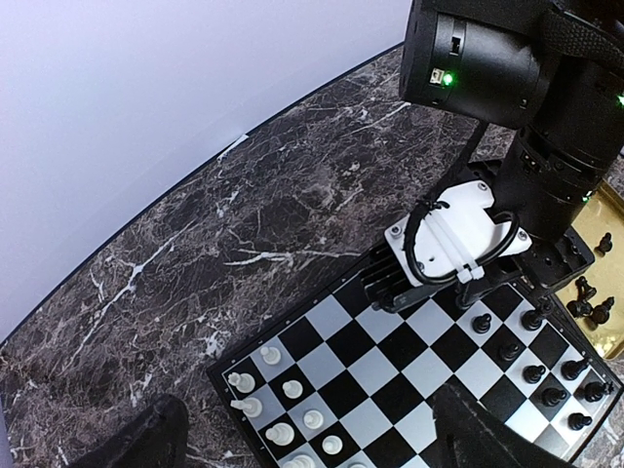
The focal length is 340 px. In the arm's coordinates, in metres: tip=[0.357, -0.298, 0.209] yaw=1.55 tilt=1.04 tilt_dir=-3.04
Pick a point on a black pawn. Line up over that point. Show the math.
Black pawn: pixel (531, 372)
Going straight down, the gripper lands at: (357, 427)
Offset right in the image ~ 0.149 m
Offset up in the image ~ 0.020 m
Image right, in the arm's axes = (cos(yaw), sin(yaw)) = (cos(1.55), sin(1.55)) = (0.021, 1.000)
Image up, in the arm's axes = (-sin(yaw), cos(yaw)) = (-1.000, 0.021)
Move = offset right * image right + offset up * image up = 0.149 * (0.021, 1.000) + 0.020 * (-1.000, 0.021) = (-0.017, 0.149) m
Target = tip + move = (0.357, -0.298) + (-0.017, 0.149) = (0.340, -0.149) m
Length of the move = sqrt((-0.017)**2 + 0.149**2) = 0.150 m
Already lined up (within 0.02 m)? 0.150 >= 0.02, so no
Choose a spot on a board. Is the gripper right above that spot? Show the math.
Board: pixel (371, 368)
Going straight down, the gripper lands at: (357, 427)
Offset right in the image ~ 0.014 m
Offset up in the image ~ 0.049 m
Image right, in the arm's axes = (cos(yaw), sin(yaw)) = (cos(1.55), sin(1.55)) = (0.021, 1.000)
Image up, in the arm's axes = (-sin(yaw), cos(yaw)) = (-1.000, 0.021)
Move = offset right * image right + offset up * image up = 0.014 * (0.021, 1.000) + 0.049 * (-1.000, 0.021) = (-0.049, 0.015) m
Target = tip + move = (0.357, -0.298) + (-0.049, 0.015) = (0.308, -0.283) m
Length of the move = sqrt((-0.049)**2 + 0.015**2) = 0.051 m
Lined up (within 0.02 m)? 0.051 >= 0.02, so no
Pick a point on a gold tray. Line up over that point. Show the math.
Gold tray: pixel (595, 216)
Going straight down, the gripper lands at: (357, 427)
Offset right in the image ~ 0.298 m
Offset up in the image ~ 0.168 m
Image right, in the arm's axes = (cos(yaw), sin(yaw)) = (cos(1.55), sin(1.55)) = (0.021, 1.000)
Image up, in the arm's axes = (-sin(yaw), cos(yaw)) = (-1.000, 0.021)
Move = offset right * image right + offset up * image up = 0.298 * (0.021, 1.000) + 0.168 * (-1.000, 0.021) = (-0.162, 0.302) m
Target = tip + move = (0.357, -0.298) + (-0.162, 0.302) = (0.195, 0.004) m
Length of the move = sqrt((-0.162)**2 + 0.302**2) = 0.343 m
Already lined up (within 0.02 m)? 0.343 >= 0.02, so no
